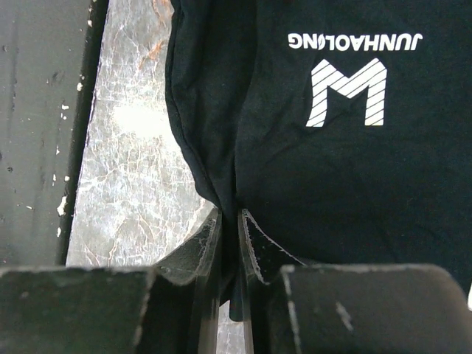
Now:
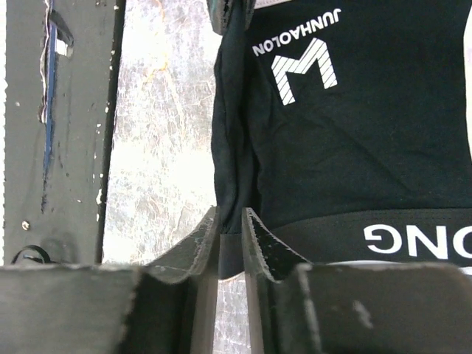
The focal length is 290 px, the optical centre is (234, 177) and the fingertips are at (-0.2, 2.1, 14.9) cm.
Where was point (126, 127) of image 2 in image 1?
[110, 117]
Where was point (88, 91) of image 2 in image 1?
[49, 53]
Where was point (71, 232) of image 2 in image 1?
[15, 247]
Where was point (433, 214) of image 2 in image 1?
out of view
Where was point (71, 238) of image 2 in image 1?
[16, 254]
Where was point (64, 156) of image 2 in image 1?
[5, 143]
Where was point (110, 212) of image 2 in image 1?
[80, 227]
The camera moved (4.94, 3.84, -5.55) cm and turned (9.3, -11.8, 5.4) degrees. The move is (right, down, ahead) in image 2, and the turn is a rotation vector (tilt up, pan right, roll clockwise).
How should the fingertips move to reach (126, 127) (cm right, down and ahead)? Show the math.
Same point in image 1: (110, 117)
Lens distortion: small
Corrected for the turn = (110, 117) rotated by (-9.3, 11.8, -5.4) degrees = (175, 175)
Parallax in x = 175 - 126 = 49 px
Pixels from centre = 175 - 234 = -59 px
Depth = (focal length * move right - pixels from centre * move ahead) / parallax = (290 * 4.94 - (-59) * (-5.55)) / 49 = (1432.6 - 327.45) / 49 = 1105.15 / 49 = 22.6 cm
Right of the camera = (x - centre x) * depth / focal length = (126 - 234) * 22.6 / 290 = -8.4 cm
Down from the camera = (y - centre y) * depth / focal length = (127 - 177) * 22.6 / 290 = -3.9 cm
Offset = (right, down, depth) - fingertips = (-8.4, -3.9, 22.6) - (-0.2, 2.1, 14.9) = (-8.2, -6.0, 7.7) cm
Is that point where the fingertips would close? no
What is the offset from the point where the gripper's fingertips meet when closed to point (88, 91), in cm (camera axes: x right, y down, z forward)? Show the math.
Same point in image 1: (49, 53)
Lens distortion: small
Corrected for the turn = (49, 53) rotated by (-9.3, 11.8, -5.4) degrees = (123, 127)
Parallax in y = 127 - 91 = 36 px
Pixels from centre = 127 - 177 = -50 px
Depth = (focal length * move down - pixels from centre * move ahead) / parallax = (290 * 3.84 - (-50) * (-5.55)) / 36 = (1113.6 - 277.5) / 36 = 836.1 / 36 = 23.2 cm
Right of the camera ≈ -11.9 cm
Down from the camera ≈ -7.0 cm
Offset = (right, down, depth) - fingertips = (-11.9, -7.0, 23.2) - (-0.2, 2.1, 14.9) = (-11.7, -9.1, 8.3) cm
Is that point where the fingertips would close? no
